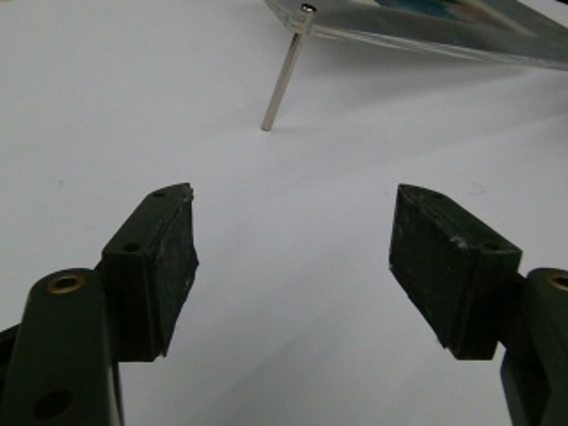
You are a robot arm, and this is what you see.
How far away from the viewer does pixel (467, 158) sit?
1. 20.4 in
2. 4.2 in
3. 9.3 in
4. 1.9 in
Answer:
3
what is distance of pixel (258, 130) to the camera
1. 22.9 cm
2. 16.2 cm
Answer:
1
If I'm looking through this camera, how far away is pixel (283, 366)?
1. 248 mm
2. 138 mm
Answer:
2
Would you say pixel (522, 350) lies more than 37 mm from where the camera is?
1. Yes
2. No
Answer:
1
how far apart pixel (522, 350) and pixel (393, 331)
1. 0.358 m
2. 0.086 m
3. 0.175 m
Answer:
2
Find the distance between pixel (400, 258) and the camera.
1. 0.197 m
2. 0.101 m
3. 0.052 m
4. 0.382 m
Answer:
2
